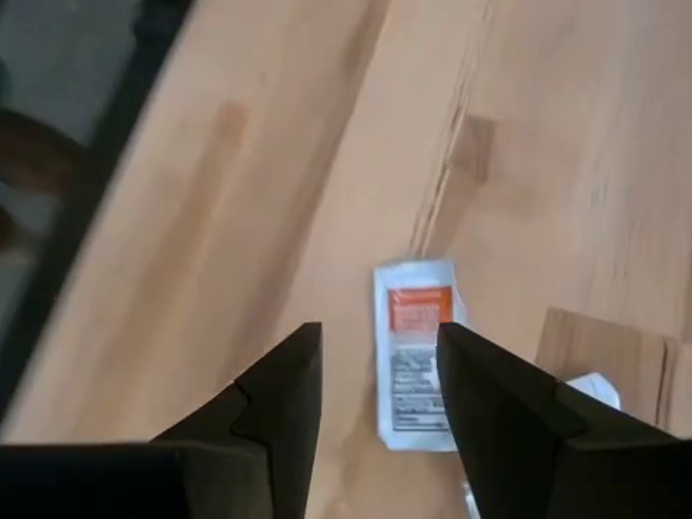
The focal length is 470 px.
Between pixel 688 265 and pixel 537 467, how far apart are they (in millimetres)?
121

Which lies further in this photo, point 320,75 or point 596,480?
point 320,75

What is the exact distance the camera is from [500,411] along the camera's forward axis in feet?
0.239

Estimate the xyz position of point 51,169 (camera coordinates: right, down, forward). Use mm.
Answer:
(-132, -40, 207)

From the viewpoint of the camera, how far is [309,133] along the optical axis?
18.7cm

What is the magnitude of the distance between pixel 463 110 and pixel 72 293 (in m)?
0.170

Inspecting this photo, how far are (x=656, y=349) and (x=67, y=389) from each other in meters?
0.205

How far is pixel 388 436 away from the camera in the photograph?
149 millimetres

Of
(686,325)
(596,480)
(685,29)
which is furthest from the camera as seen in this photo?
(685,29)

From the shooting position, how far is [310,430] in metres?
0.087

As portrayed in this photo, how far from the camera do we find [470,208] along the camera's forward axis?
0.165 metres

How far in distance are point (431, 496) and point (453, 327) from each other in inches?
2.76

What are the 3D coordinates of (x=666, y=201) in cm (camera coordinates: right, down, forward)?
(10.6, -1.9, 15.3)

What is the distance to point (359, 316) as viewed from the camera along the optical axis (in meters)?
0.162

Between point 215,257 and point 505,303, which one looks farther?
point 215,257

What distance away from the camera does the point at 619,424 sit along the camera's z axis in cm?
6.1

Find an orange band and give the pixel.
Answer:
(420, 307)

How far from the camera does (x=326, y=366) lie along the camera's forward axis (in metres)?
0.160
